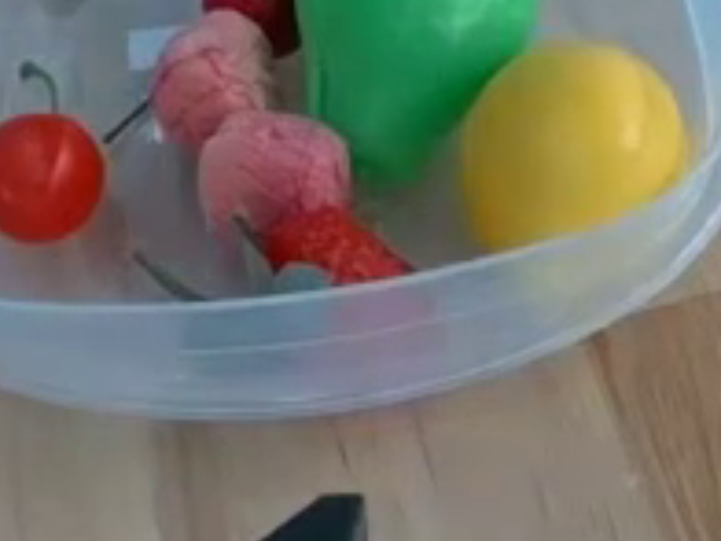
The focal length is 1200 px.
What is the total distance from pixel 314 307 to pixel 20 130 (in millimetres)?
87

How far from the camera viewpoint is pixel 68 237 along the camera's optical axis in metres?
0.254

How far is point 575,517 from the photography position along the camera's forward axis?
217 millimetres

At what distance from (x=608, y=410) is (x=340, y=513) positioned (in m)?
0.137

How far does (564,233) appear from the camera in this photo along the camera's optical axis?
0.216 meters

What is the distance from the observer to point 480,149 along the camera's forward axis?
226 mm

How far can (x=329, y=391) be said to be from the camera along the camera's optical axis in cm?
20.2

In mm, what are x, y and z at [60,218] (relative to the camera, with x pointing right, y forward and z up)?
(-58, 242, 10)

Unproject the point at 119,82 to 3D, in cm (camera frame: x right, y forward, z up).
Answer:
(-5.3, 27.5, 4.1)

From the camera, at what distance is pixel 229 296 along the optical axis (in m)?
0.242

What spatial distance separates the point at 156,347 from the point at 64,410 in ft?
0.174

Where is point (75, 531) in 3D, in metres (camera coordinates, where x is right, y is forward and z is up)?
(-0.051, 0.220, -0.048)

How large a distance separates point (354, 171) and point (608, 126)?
2.12 inches

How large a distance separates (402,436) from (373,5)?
0.082 m

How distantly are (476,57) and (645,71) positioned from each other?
33 millimetres

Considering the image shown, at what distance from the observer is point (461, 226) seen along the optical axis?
0.249m

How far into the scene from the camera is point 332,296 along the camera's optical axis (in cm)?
18.7

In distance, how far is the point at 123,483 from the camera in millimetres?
225
